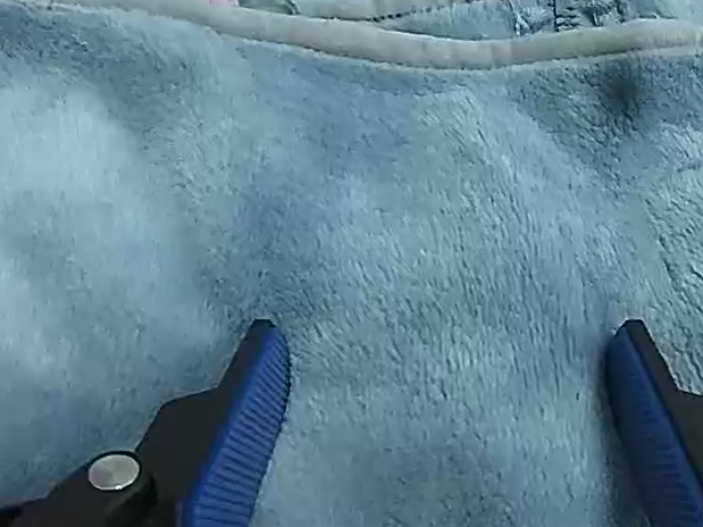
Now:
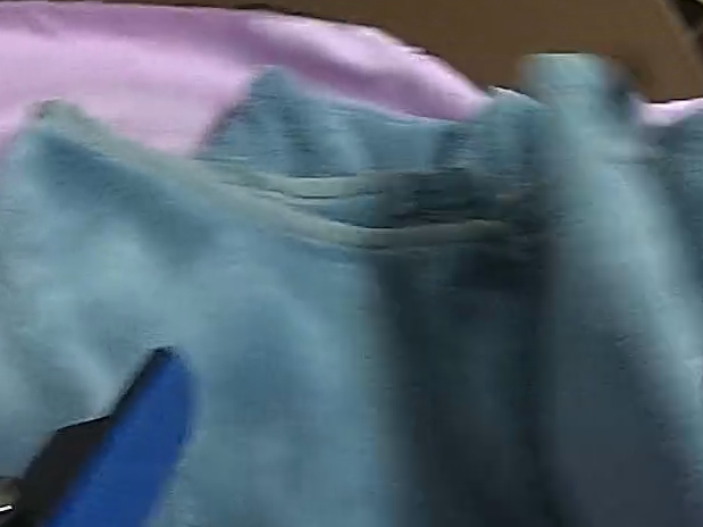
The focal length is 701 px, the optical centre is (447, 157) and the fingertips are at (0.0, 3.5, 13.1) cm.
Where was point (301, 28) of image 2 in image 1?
out of view
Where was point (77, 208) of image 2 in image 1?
[24, 82]
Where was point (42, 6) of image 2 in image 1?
out of view
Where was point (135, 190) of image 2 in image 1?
[86, 46]
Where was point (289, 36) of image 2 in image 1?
out of view
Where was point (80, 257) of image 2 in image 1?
[25, 140]
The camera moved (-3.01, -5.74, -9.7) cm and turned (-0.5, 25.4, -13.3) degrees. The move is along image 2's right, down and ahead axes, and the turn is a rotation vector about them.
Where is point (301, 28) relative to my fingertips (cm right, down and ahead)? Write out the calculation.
In image 1: out of view, so can't triangulate
Depth by eye ~ 30.0 cm
Right of the camera ~ -6.4 cm
Down from the camera ~ -5.6 cm
From the fingertips = (right, down, depth) - fingertips = (-6.4, -5.6, 30.0) - (0.0, 3.5, 13.1) = (-6.4, -9.1, 16.9) cm
Would the fingertips close on that exact spot? no
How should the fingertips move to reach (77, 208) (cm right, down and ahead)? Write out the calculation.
In image 1: (24, 82)
Lens distortion: large, but it mostly cancels out here
Corrected for the turn = (24, 82) rotated by (0.5, -25.4, 13.3) degrees = (-554, -162)
Disparity in x = -554 - 77 = -631 px
Pixels from centre = -554 - 447 = -1001 px
Depth = (focal length * move right - pixels from centre * move ahead) / disparity = (701 * (-3.01) - (-1001) * (-9.7)) / (-631) = (-2110.01 - 9709.7) / (-631) = -11819.71 / (-631) = 18.7 cm
Right of the camera ~ -11.0 cm
Down from the camera ~ 1.5 cm
From the fingertips = (right, down, depth) - fingertips = (-11.0, 1.5, 18.7) - (0.0, 3.5, 13.1) = (-11.0, -2.0, 5.6) cm
Would the fingertips close on that exact spot? no
